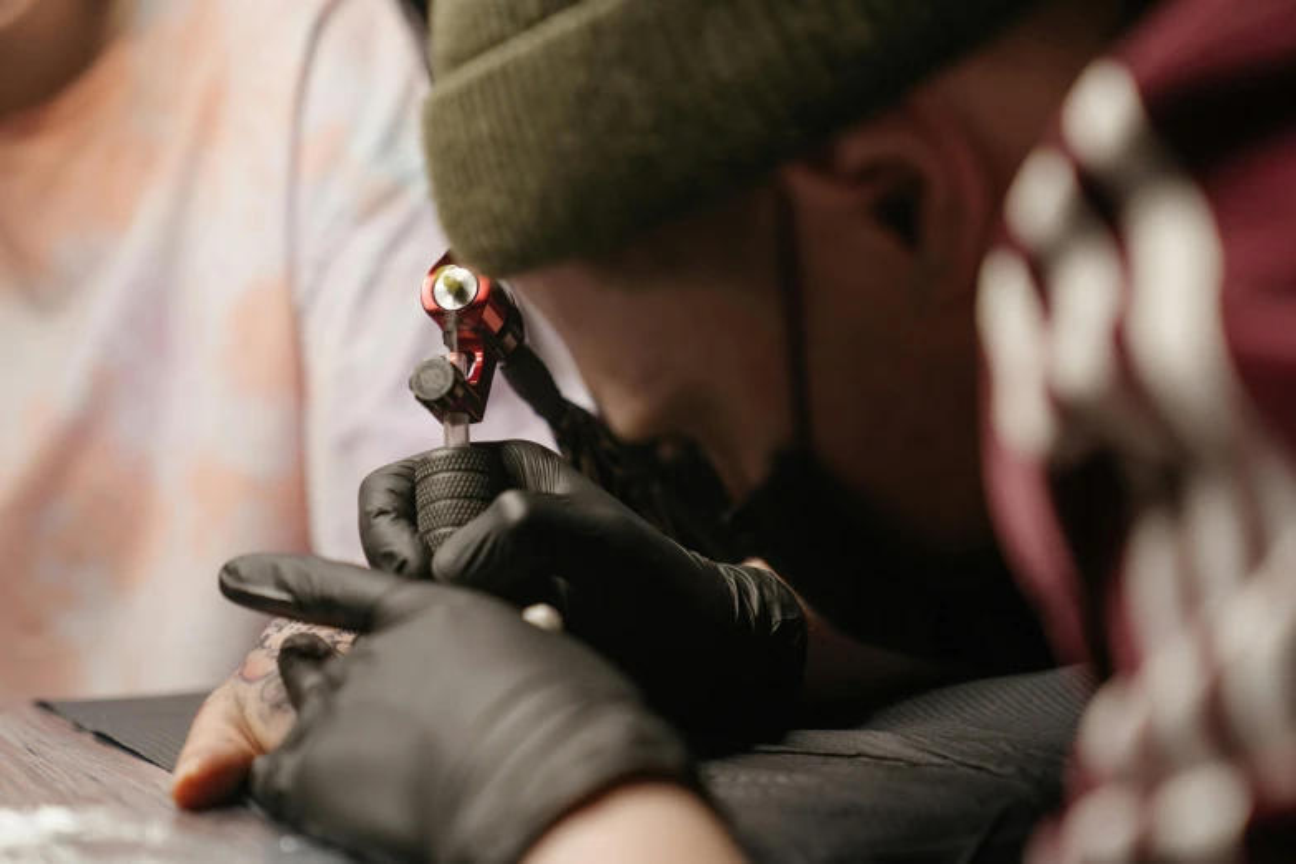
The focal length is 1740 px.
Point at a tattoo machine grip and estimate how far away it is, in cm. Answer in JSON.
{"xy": [456, 490], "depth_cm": 69.2}
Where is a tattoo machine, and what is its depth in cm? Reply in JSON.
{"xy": [465, 404], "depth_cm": 68.5}
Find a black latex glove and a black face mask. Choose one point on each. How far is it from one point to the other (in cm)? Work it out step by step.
Black latex glove: at (614, 591), depth ≈ 64.6 cm
Black face mask: at (874, 547), depth ≈ 58.2 cm
Gap in the image plane ≈ 9.1 cm
Depth gap = 64.6 - 58.2 = 6.4 cm
Total distance = sqrt(gap in the image plane^2 + depth gap^2) = sqrt(9.1^2 + 6.4^2) = 11.1 cm
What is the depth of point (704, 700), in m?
0.672
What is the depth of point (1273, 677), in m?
0.424
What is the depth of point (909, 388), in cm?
55.2
